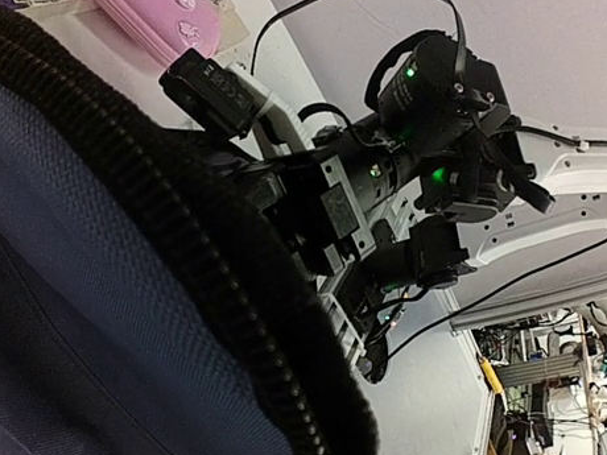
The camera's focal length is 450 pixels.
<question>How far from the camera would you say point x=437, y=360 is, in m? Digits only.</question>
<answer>0.745</answer>
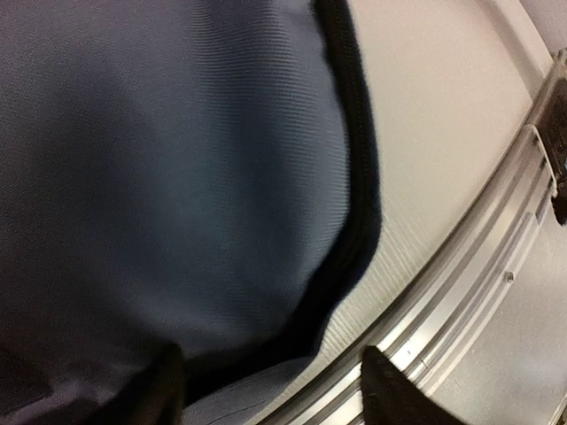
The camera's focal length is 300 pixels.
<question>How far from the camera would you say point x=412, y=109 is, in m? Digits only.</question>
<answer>0.216</answer>
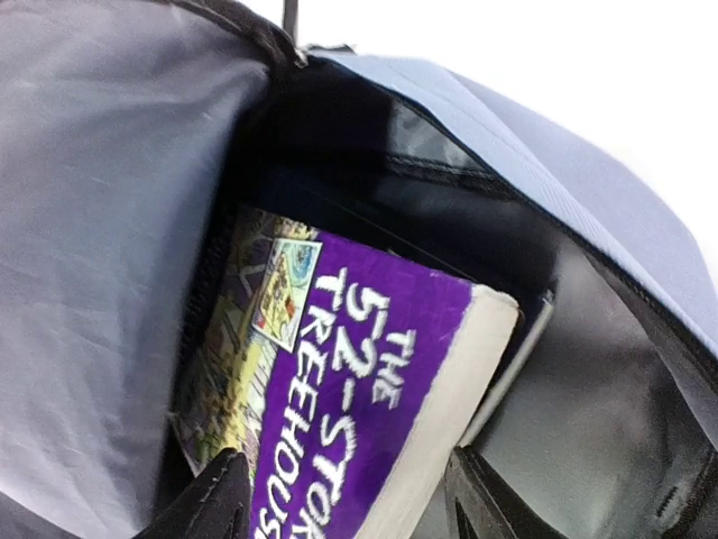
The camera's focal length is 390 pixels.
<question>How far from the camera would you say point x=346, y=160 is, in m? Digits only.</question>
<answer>0.236</answer>
